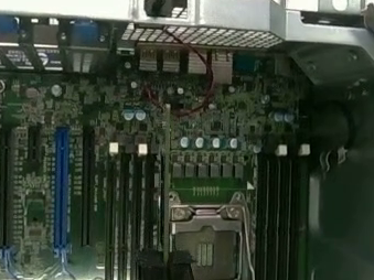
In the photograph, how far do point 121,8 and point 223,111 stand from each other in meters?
0.18

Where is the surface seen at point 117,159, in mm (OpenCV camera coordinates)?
(-54, 15, 336)

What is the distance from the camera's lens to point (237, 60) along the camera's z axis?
34.7cm

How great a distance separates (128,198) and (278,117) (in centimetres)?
13.9

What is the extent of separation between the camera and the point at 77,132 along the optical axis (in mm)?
329

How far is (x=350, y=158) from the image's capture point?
329 mm

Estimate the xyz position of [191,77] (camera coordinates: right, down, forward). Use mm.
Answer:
(3, -50, 350)

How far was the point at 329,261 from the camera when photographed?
1.167ft

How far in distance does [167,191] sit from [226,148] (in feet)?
0.20

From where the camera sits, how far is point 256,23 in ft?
0.67

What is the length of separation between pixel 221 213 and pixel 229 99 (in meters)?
0.09

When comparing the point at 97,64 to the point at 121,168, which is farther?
the point at 121,168

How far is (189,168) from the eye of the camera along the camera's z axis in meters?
0.35

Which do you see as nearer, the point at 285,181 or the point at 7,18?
the point at 7,18

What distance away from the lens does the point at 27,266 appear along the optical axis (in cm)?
32.2

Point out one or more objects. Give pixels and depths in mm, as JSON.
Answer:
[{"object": "CPU socket", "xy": [211, 246], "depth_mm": 357}]

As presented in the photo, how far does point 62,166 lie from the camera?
31.7cm

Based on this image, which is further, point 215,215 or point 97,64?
point 215,215
